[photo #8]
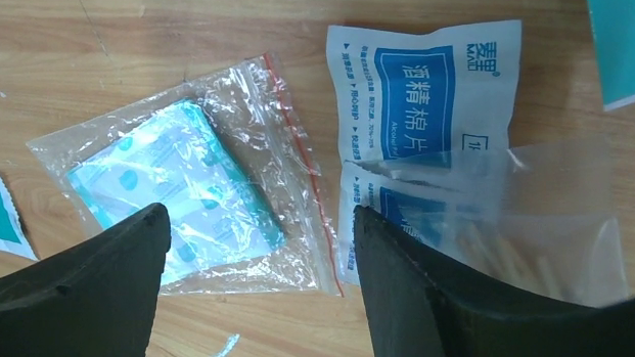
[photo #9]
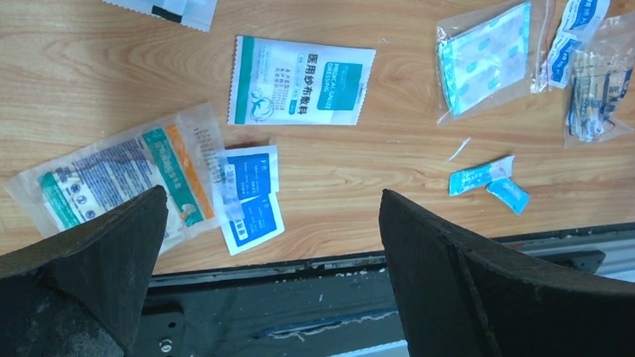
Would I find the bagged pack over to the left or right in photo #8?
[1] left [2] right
[1]
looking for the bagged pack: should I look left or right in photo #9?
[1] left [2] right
[2]
